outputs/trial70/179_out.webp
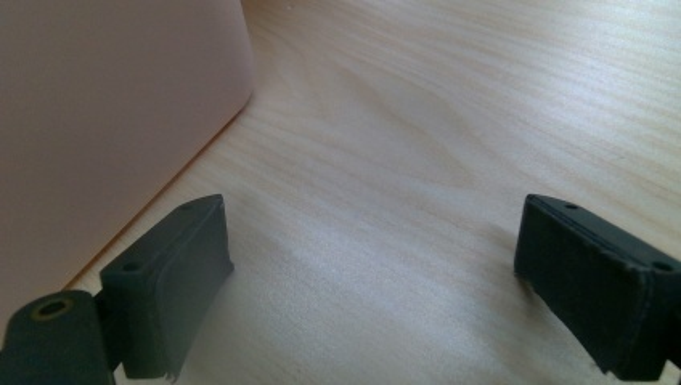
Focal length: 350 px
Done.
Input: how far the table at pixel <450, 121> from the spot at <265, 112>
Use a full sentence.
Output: The distance of the table at pixel <450, 121> from the spot at <265, 112> is about 84 millimeters.
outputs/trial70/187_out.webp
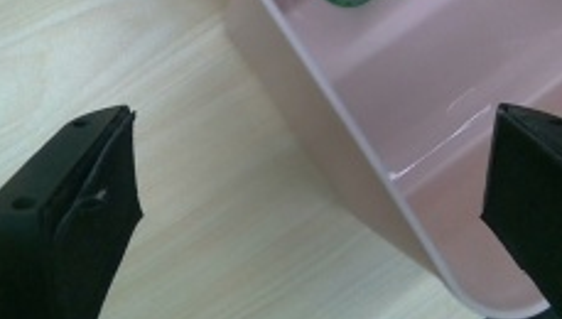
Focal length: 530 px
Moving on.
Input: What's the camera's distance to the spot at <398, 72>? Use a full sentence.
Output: The z-distance from the camera to the spot at <398, 72> is 293 millimeters.
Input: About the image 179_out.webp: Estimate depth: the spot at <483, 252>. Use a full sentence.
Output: The distance from the camera to the spot at <483, 252> comes out to 124 millimeters.
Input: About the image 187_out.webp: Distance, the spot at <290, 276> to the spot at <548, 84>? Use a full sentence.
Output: A string stretched from the spot at <290, 276> to the spot at <548, 84> would measure 184 millimeters.
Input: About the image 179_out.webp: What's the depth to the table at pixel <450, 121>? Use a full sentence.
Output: The z-distance from the camera to the table at pixel <450, 121> is 151 millimeters.
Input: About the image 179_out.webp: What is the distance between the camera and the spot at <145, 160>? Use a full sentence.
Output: Along the camera's viewing axis, the spot at <145, 160> is 132 millimeters out.
